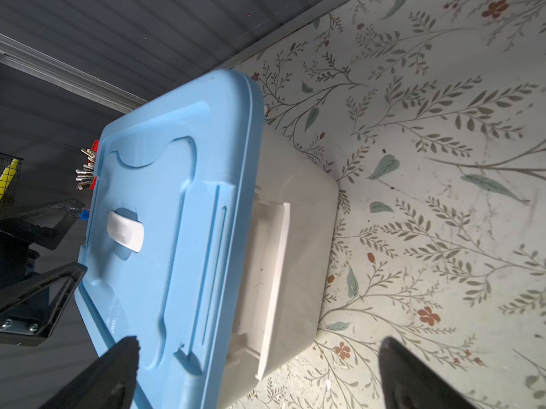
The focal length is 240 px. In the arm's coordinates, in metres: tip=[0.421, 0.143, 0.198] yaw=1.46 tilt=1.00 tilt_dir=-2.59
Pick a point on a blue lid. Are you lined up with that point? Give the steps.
Blue lid: at (178, 152)
Going straight down, the gripper lands at: (393, 308)
Error right in the picture ≈ -0.083 m
Error up in the picture ≈ 0.110 m
Picture right, in the arm's axes = (cos(yaw), sin(yaw)) = (cos(1.46), sin(1.46)) = (0.111, 0.994)
Picture up, in the arm's axes = (-sin(yaw), cos(yaw)) = (-0.994, 0.111)
Move = error right × picture right + error up × picture up = -0.083 × (0.111, 0.994) + 0.110 × (-0.994, 0.111) = (-0.119, -0.070) m
Goal = tip + move = (0.421, 0.143) + (-0.119, -0.070) = (0.302, 0.073) m
Length of the move = √((-0.119)² + (-0.070)²) = 0.138 m
Lined up (within 0.02 m)? 0.138 ≥ 0.02, so no
